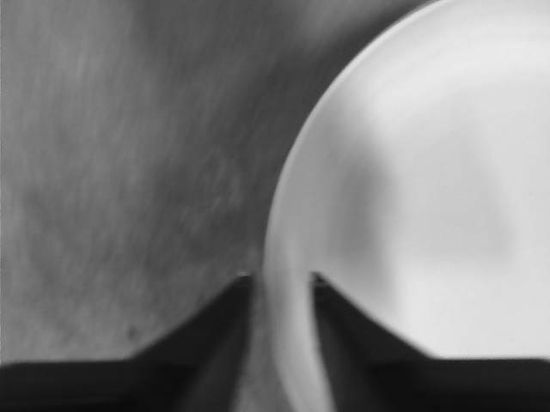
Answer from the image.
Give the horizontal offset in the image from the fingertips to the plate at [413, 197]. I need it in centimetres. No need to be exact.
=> Right 5cm.
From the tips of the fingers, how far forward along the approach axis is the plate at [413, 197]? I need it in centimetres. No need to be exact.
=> 4cm.
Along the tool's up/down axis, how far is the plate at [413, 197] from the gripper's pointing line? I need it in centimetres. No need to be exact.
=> Up 2cm.
